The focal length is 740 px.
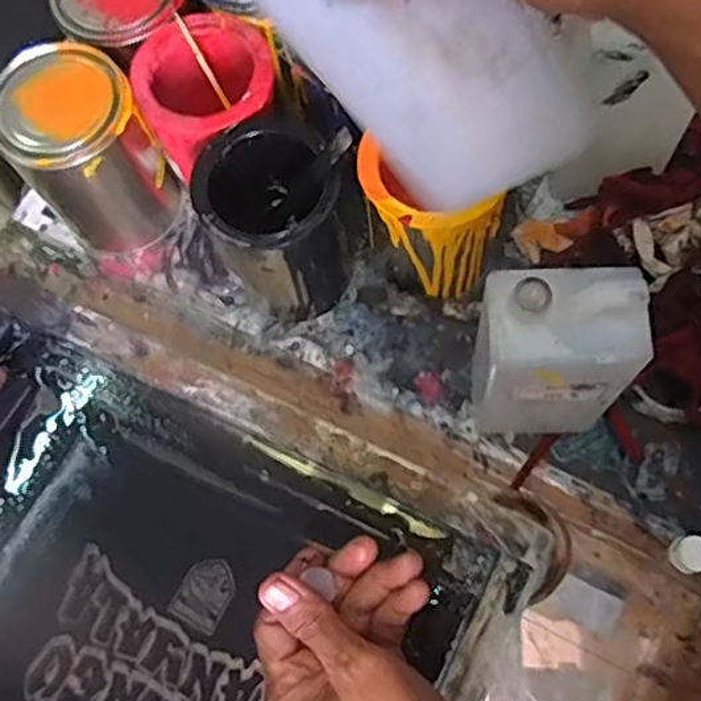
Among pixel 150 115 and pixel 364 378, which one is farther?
pixel 364 378

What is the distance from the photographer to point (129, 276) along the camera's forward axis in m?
0.675

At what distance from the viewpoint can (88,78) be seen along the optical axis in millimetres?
574

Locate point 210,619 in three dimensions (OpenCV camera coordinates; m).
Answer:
(-0.102, 0.196, 0.546)

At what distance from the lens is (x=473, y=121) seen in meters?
0.368

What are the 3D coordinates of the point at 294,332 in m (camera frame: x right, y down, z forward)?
(-0.048, -0.015, 0.644)

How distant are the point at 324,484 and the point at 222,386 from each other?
108mm

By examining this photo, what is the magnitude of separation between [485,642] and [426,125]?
12.92 inches

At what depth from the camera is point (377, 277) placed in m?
0.655

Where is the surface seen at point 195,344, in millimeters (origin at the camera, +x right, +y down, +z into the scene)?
(-134, -5, 652)

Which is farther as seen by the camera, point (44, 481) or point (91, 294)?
point (91, 294)

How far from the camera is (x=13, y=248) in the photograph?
694mm

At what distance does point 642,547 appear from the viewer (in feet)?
1.851

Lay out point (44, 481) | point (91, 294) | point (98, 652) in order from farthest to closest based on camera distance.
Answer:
point (91, 294) → point (44, 481) → point (98, 652)

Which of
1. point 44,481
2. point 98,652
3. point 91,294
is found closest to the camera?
point 98,652

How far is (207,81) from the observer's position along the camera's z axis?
628mm

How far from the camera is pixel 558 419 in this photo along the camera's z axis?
59.7cm

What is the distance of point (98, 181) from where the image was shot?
0.609m

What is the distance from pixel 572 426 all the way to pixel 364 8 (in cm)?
39.0

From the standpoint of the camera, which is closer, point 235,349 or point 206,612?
point 206,612

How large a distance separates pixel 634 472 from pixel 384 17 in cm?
41.4

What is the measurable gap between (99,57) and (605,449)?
1.642ft

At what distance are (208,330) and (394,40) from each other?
37.4cm
